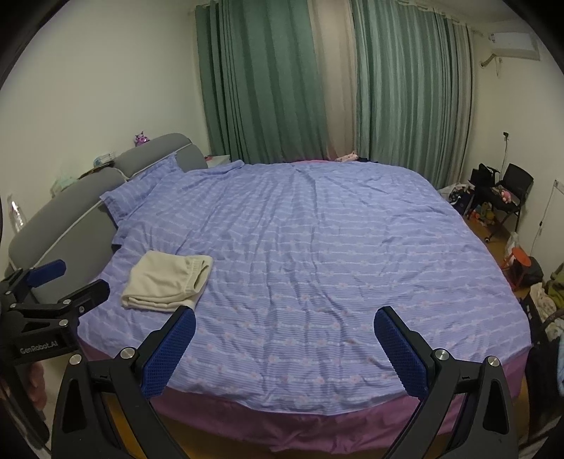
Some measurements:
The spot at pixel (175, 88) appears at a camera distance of 1648 millimeters.
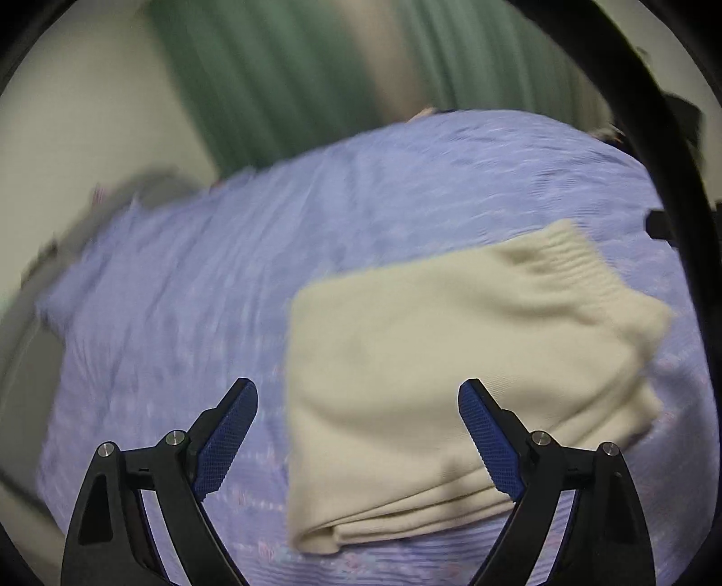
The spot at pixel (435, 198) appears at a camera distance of 435 millimeters.
